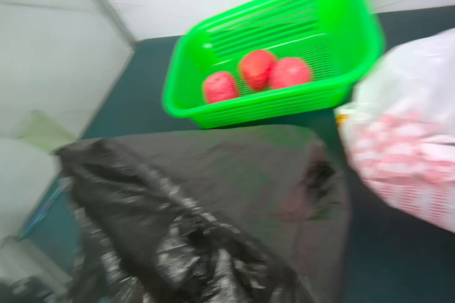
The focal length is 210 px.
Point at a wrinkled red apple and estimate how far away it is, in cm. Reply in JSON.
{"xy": [219, 85], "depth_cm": 42.3}
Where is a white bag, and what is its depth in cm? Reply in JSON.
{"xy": [424, 129], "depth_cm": 24.8}
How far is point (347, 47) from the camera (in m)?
0.392
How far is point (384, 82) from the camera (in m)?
0.314
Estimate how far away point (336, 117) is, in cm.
38.9
